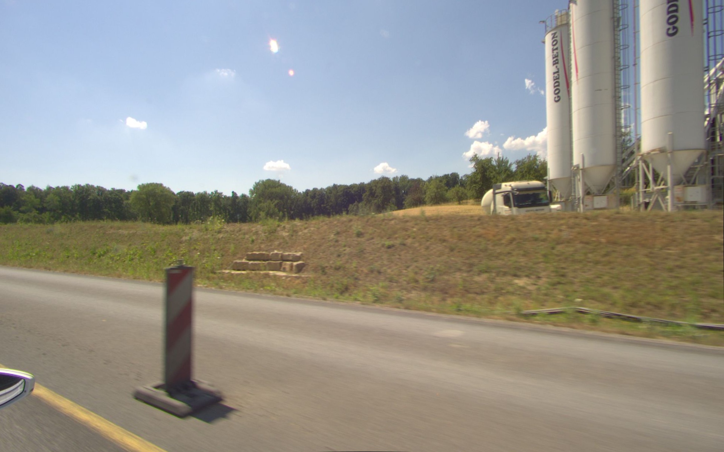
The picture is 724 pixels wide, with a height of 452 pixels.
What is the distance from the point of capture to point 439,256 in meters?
12.2

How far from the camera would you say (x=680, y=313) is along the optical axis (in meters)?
7.78

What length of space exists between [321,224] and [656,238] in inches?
475

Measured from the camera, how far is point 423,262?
1218cm

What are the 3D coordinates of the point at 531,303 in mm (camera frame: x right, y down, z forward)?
(4141, 1667, 9086)

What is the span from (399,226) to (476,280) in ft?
15.5

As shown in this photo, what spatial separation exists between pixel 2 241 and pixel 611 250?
1777 inches

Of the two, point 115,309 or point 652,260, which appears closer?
point 115,309

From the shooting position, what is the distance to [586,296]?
8936mm

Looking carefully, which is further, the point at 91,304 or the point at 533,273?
the point at 533,273

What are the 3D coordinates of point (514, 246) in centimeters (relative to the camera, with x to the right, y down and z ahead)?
(471, 40, 1146)

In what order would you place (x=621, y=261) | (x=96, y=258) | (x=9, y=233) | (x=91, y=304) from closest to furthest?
1. (x=91, y=304)
2. (x=621, y=261)
3. (x=96, y=258)
4. (x=9, y=233)

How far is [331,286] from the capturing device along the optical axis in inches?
491

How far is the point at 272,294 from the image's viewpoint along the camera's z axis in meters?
9.97

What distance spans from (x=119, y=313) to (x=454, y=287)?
8.10m

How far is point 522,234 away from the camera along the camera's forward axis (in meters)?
11.9

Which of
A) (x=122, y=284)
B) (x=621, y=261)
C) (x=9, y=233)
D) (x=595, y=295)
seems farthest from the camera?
(x=9, y=233)

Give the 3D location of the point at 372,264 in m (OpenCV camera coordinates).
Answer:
(0.36, 1.06, 12.81)

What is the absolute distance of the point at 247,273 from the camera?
48.9ft

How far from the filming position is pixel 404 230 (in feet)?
46.9

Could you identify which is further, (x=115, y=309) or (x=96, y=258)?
(x=96, y=258)

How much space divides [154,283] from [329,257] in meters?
5.94

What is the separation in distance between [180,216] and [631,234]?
25.5m
